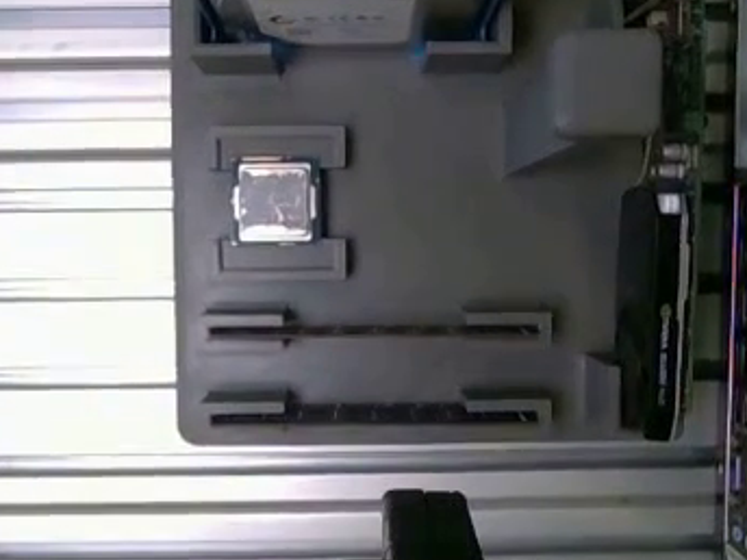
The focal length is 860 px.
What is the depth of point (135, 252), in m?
0.373
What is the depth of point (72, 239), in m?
0.373
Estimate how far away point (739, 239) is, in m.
0.357
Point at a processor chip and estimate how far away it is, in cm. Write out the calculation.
Position in the image: (279, 189)
Endpoints: (233, 202), (318, 202)
Size in the image = 318 − 233 = 85 px
True size ≈ 3.5 cm
Depth = focal length × true size ÷ size in the image = 860 × 3.5 ÷ 85 = 35.4 cm
